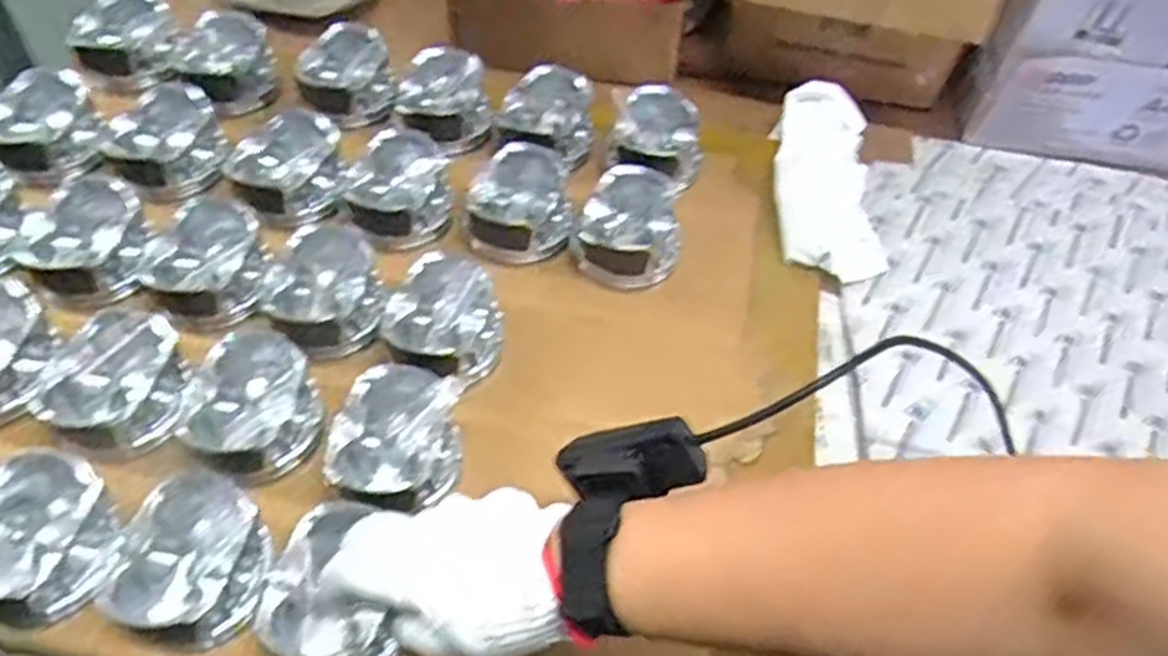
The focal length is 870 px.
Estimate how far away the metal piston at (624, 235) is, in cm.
63.2
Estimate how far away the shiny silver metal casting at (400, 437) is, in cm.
50.8
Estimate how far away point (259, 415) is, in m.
0.491
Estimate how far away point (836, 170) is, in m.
0.683
